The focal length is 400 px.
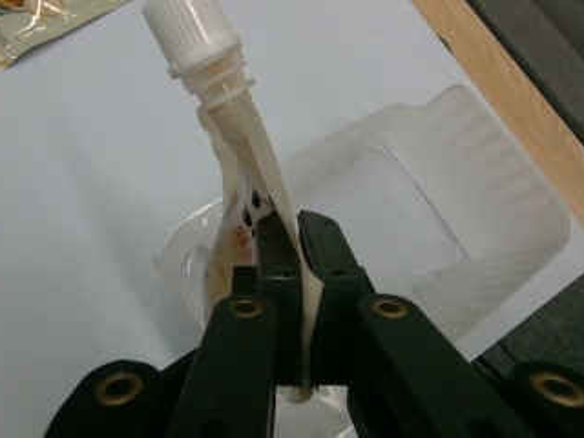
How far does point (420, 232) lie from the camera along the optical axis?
0.339 meters

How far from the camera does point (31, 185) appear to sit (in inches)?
10.89

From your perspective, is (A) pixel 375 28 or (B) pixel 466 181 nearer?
(B) pixel 466 181

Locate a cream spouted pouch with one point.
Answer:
(252, 156)

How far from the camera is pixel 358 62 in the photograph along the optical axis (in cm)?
37.9

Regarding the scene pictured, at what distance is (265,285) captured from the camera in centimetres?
7.9

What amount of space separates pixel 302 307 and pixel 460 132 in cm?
25.7

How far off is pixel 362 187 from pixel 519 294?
159 millimetres

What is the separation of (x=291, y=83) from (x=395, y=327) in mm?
321

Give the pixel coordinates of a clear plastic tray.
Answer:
(457, 227)

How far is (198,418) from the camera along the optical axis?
0.155ft

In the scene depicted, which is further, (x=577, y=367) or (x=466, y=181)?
(x=577, y=367)

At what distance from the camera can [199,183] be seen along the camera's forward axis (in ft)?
1.009

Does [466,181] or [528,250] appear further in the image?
[466,181]

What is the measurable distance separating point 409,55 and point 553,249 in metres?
0.228

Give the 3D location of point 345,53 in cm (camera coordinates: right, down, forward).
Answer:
(5.0, -15.6, 38.0)

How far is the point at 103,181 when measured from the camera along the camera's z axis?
0.951ft

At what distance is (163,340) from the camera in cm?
26.8

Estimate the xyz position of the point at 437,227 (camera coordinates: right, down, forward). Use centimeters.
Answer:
(12.0, 0.7, 34.3)
